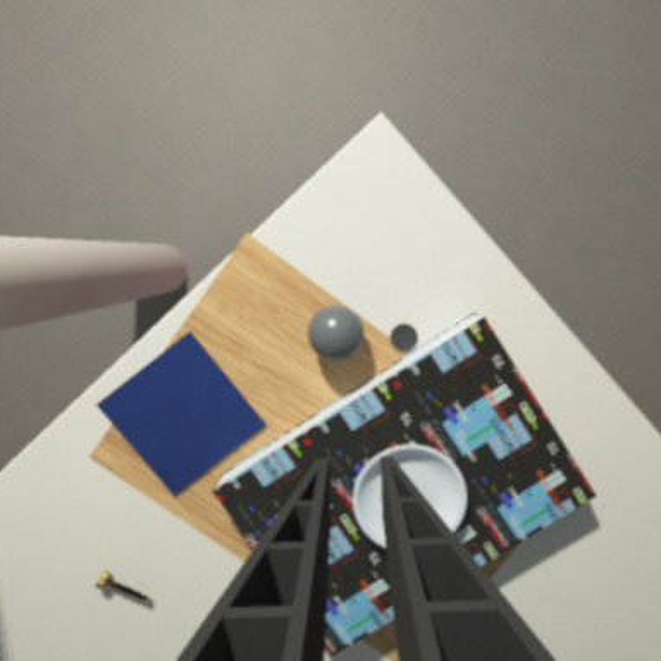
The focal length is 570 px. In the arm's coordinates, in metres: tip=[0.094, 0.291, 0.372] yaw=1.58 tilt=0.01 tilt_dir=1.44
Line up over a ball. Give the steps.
Ball: at (336, 333)
Spot straight below the gripper: (345, 330)
Gap right in the image ≈ -0.007 m
Gap up in the image ≈ -0.001 m
Image right, in the arm's axes = (cos(yaw), sin(yaw)) = (cos(1.58), sin(1.58)) = (-0.009, 1.000)
Image up, in the arm's axes = (-sin(yaw), cos(yaw)) = (-1.000, -0.009)
Move = gap right * image right + gap up * image up = -0.007 * (-0.009, 1.000) + (-0.001) * (-1.000, -0.009) = (0.001, -0.007) m
New position = tip + move = (0.094, 0.291) + (0.001, -0.007) = (0.095, 0.284) m
Length of the move = sqrt(0.001^2 + (-0.007)^2) = 0.007 m
Lined up to begin with (within 0.02 m)? 0.007 < 0.02, so yes
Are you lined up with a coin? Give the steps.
Coin: at (403, 336)
Spot straight below the gripper: (345, 330)
Gap right in the image ≈ 0.046 m
Gap up in the image ≈ -0.011 m
Image right, in the arm's axes = (cos(yaw), sin(yaw)) = (cos(1.58), sin(1.58)) = (-0.009, 1.000)
Image up, in the arm's axes = (-sin(yaw), cos(yaw)) = (-1.000, -0.009)
Move = gap right * image right + gap up * image up = 0.046 * (-0.009, 1.000) + (-0.011) * (-1.000, -0.009) = (0.011, 0.046) m
New position = tip + move = (0.094, 0.291) + (0.011, 0.046) = (0.105, 0.337) m
Length of the move = sqrt(0.011^2 + 0.046^2) = 0.047 m
Lined up (within 0.02 m)? 0.047 >= 0.02, so no
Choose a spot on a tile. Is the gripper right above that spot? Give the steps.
Tile: at (181, 413)
Spot straight below the gripper: (345, 330)
Gap right in the image ≈ -0.134 m
Gap up in the image ≈ -0.068 m
Image right, in the arm's axes = (cos(yaw), sin(yaw)) = (cos(1.58), sin(1.58)) = (-0.009, 1.000)
Image up, in the arm's axes = (-sin(yaw), cos(yaw)) = (-1.000, -0.009)
Move = gap right * image right + gap up * image up = -0.134 * (-0.009, 1.000) + (-0.068) * (-1.000, -0.009) = (0.069, -0.133) m
New position = tip + move = (0.094, 0.291) + (0.069, -0.133) = (0.163, 0.158) m
Length of the move = sqrt(0.069^2 + (-0.133)^2) = 0.150 m
Lined up (within 0.02 m)? 0.150 >= 0.02, so no
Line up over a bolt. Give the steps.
Bolt: at (117, 586)
Spot straight below the gripper: (345, 330)
Gap right in the image ≈ -0.195 m
Gap up in the image ≈ -0.209 m
Image right, in the arm's axes = (cos(yaw), sin(yaw)) = (cos(1.58), sin(1.58)) = (-0.009, 1.000)
Image up, in the arm's axes = (-sin(yaw), cos(yaw)) = (-1.000, -0.009)
Move = gap right * image right + gap up * image up = -0.195 * (-0.009, 1.000) + (-0.209) * (-1.000, -0.009) = (0.211, -0.193) m
New position = tip + move = (0.094, 0.291) + (0.211, -0.193) = (0.305, 0.098) m
Length of the move = sqrt(0.211^2 + (-0.193)^2) = 0.286 m
Lined up to begin with (within 0.02 m)? 0.286 >= 0.02, so no
